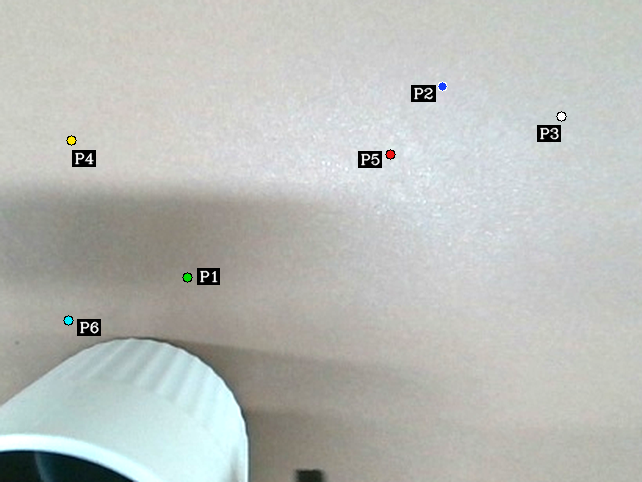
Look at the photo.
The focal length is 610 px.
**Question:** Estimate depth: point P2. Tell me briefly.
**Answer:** Roughly 20 centimeters from the viewpoint.

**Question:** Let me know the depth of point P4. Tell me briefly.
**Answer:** It's roughly 19 centimeters from the lens.

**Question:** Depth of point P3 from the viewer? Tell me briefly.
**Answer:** The depth is 21 centimeters.

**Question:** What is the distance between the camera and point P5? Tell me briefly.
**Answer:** It's roughly 20 centimeters from the lens.

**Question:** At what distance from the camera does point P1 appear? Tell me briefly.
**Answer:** 20 centimeters or so.

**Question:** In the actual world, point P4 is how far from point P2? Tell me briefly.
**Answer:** Around 12 centimeters.

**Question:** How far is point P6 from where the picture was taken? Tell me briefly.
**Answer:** It's 20 centimeters away.

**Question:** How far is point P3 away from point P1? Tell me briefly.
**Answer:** Looks like 13 centimeters.

